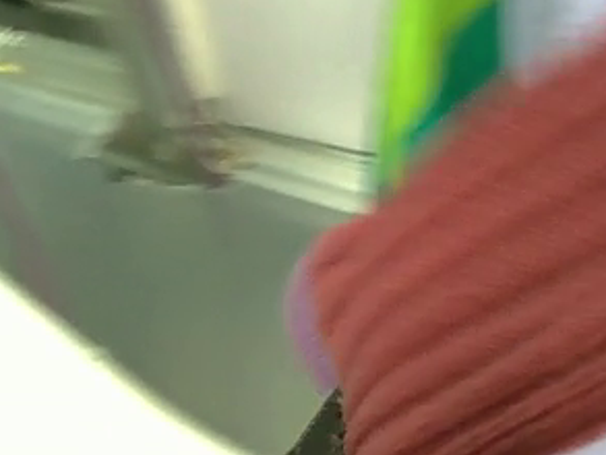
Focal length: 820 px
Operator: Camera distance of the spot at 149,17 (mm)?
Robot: 508
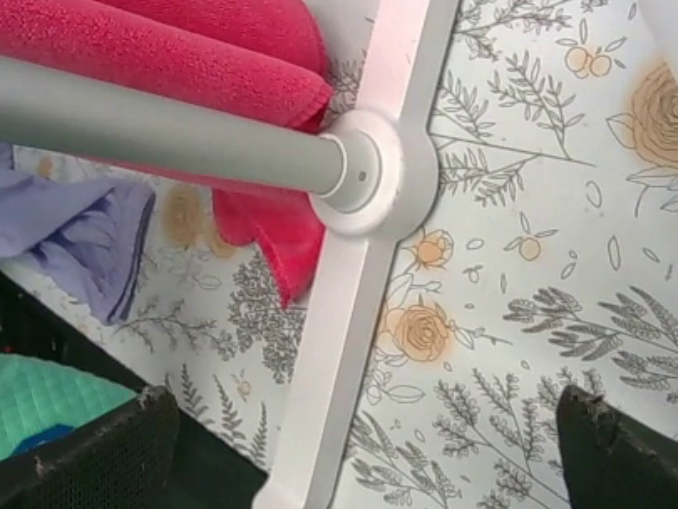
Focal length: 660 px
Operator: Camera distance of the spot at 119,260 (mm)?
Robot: 446
